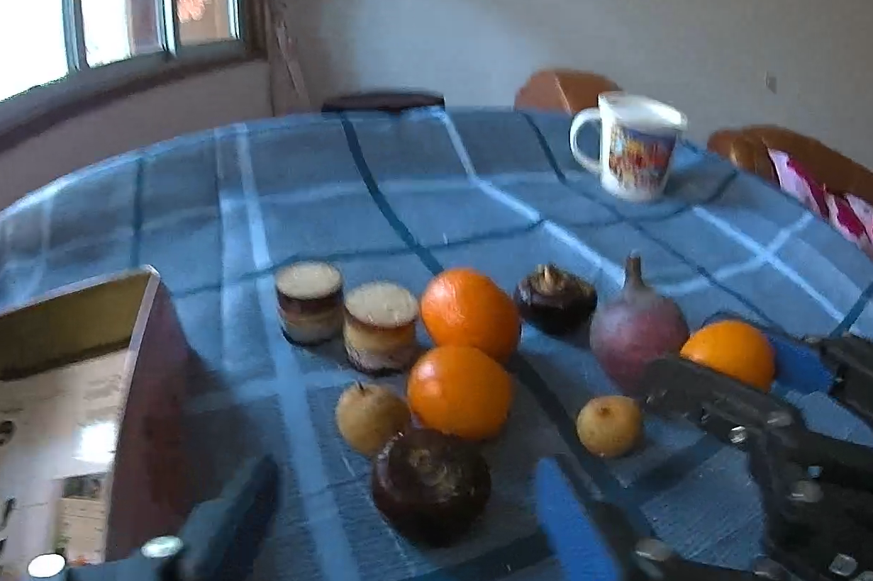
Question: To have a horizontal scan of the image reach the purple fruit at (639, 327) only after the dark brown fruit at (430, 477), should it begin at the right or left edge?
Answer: Left.

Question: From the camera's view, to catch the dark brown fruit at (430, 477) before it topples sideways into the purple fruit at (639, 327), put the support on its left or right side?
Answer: Right.

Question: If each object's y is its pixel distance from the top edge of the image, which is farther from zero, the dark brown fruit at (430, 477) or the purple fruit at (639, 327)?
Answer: The dark brown fruit.

